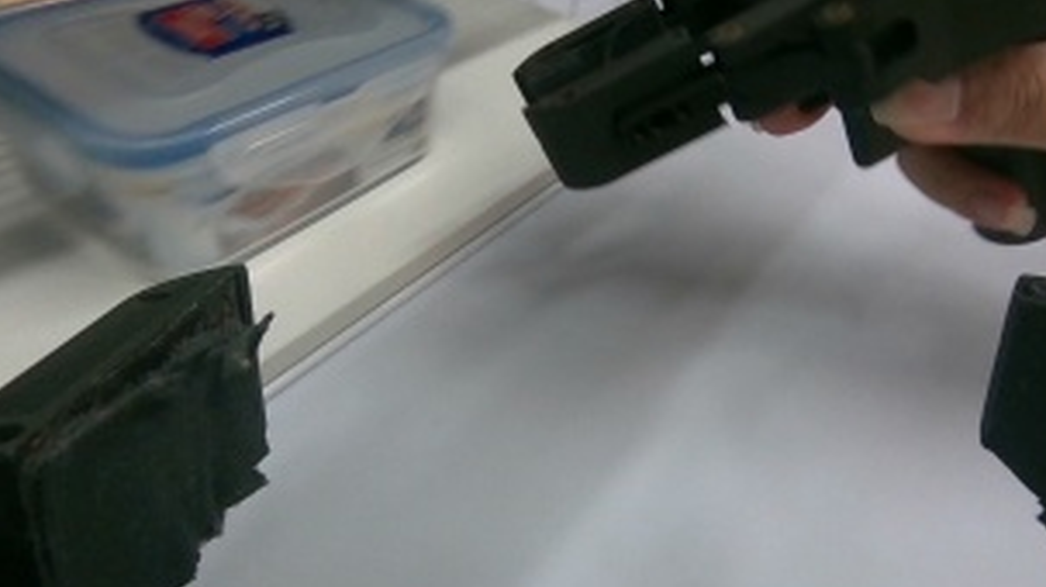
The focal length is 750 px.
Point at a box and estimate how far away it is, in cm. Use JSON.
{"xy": [205, 94], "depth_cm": 19.5}
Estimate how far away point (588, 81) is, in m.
0.165
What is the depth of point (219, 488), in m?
0.075
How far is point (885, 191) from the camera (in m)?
0.332
